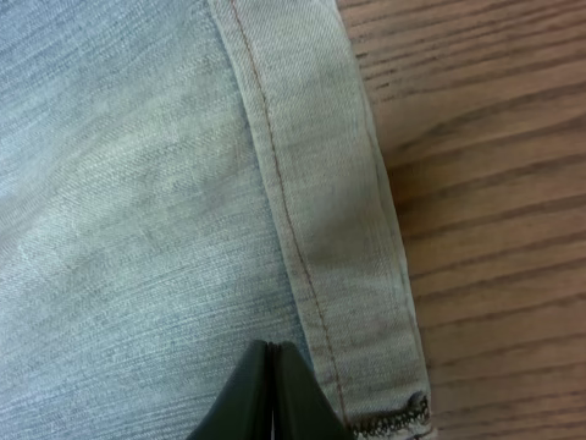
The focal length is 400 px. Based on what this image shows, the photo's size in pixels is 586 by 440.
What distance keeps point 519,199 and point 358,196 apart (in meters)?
0.047

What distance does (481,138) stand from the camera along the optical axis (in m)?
0.120

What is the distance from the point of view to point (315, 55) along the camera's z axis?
11.9cm

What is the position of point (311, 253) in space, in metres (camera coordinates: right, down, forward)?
(0.006, 0.011, 0.128)

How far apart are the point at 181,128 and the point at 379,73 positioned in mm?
64

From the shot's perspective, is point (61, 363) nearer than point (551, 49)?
No

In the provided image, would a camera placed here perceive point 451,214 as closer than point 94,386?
Yes

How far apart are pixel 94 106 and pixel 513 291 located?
5.77 inches

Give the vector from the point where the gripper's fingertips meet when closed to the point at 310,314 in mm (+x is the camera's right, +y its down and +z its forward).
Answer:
(11, -3, 36)

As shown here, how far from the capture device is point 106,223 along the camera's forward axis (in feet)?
0.437

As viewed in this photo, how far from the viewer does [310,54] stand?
0.392 feet

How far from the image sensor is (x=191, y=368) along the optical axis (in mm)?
139

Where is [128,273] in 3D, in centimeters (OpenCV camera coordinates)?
(-5.8, 1.9, 13.6)

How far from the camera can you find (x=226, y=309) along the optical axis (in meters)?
0.135

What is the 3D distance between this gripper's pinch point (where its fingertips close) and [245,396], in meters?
0.030

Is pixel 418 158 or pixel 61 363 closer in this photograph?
pixel 418 158

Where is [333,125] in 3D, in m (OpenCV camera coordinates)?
(0.012, -0.029, 0.122)

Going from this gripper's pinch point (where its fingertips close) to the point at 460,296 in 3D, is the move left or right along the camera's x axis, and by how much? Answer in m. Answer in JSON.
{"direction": "right", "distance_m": 0.058}

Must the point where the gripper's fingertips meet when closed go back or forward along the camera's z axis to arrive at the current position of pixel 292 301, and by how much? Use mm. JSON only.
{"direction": "forward", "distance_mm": 37}

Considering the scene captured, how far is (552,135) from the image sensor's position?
118 mm

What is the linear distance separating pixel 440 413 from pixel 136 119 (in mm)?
140

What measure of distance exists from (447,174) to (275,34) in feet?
0.219

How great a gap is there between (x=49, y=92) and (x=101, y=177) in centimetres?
3.4

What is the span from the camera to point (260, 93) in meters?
0.122

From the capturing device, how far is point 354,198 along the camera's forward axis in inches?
4.88
